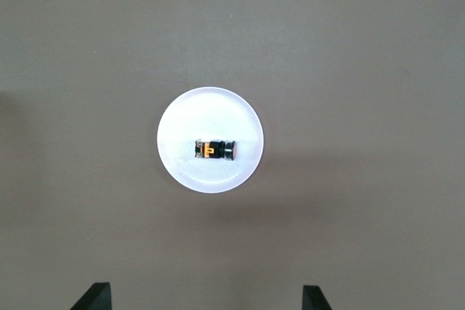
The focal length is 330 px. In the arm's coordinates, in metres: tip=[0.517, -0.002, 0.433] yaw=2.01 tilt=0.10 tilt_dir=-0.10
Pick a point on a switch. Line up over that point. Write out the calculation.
Switch: pixel (215, 149)
Where the gripper would land: (235, 159)
Error right in the picture ≈ -0.033 m
Error up in the picture ≈ 0.022 m
Picture right, in the arm's axes = (cos(yaw), sin(yaw)) = (cos(2.01), sin(2.01)) = (-0.425, 0.905)
Picture up, in the arm's axes = (-sin(yaw), cos(yaw)) = (-0.905, -0.425)
Move = error right × picture right + error up × picture up = -0.033 × (-0.425, 0.905) + 0.022 × (-0.905, -0.425) = (-0.006, -0.039) m
Target = tip + move = (0.517, -0.002) + (-0.006, -0.039) = (0.511, -0.041) m
Distance to move = √((-0.006)² + (-0.039)²) = 0.039 m
Lined up to begin with (within 0.02 m)? 0.039 ≥ 0.02, so no
